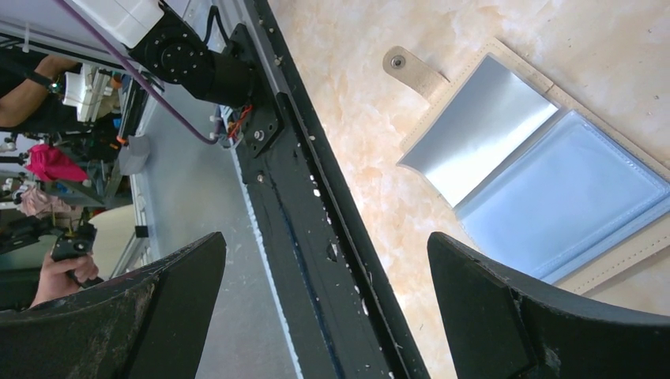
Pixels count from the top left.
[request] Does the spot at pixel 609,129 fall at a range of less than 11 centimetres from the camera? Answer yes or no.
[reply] No.
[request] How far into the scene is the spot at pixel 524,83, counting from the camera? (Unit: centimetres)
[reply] 21 centimetres.
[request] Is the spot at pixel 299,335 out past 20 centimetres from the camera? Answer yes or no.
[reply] Yes.
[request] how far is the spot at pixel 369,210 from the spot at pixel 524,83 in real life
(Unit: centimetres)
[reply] 16 centimetres.
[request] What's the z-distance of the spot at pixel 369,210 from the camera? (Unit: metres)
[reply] 0.31 metres.
